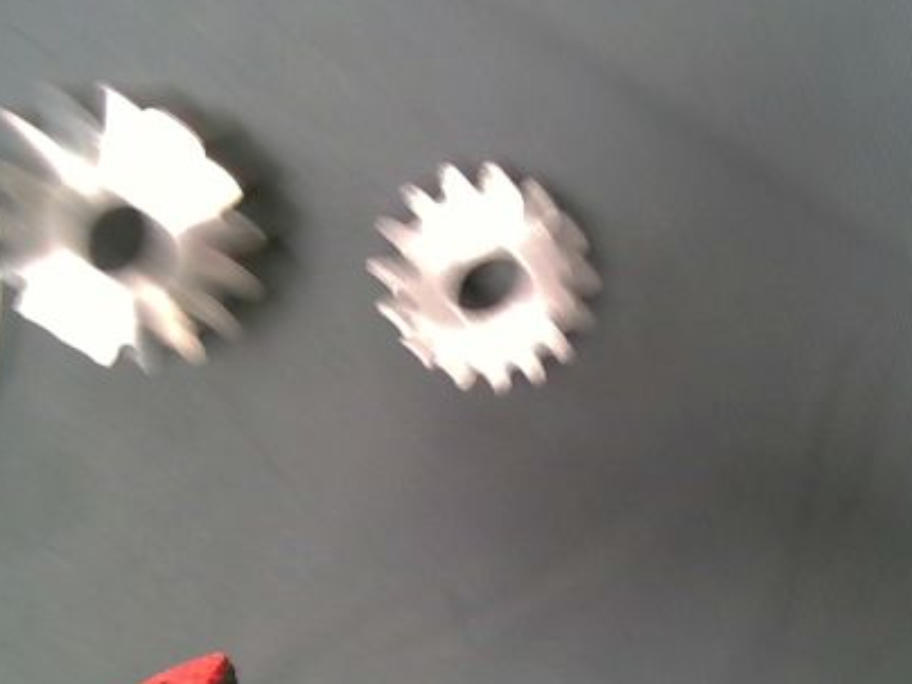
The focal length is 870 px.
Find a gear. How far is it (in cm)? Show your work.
Pixel: (472, 326)
Edges: (406, 345), (559, 211)
Apparent size = √((559 − 406)² + (345 − 211)²) = 203 px
True size ≈ 4.1 cm
Depth = focal length × true size / apparent size = 870 × 4.1 / 203 = 17.6 cm
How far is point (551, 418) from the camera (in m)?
0.212
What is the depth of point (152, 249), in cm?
16.4
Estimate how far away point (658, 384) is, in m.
0.210
